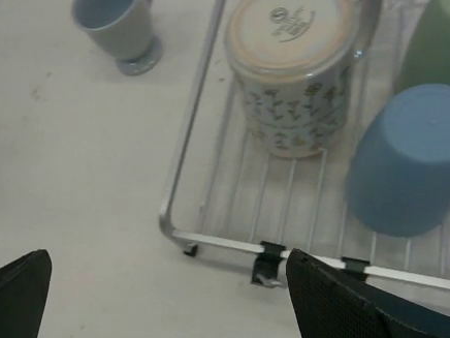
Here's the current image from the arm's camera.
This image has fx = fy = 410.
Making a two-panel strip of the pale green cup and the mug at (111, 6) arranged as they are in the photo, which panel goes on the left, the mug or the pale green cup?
the mug
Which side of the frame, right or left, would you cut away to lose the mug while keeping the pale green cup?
left
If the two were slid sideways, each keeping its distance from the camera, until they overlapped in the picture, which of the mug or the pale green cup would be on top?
the pale green cup
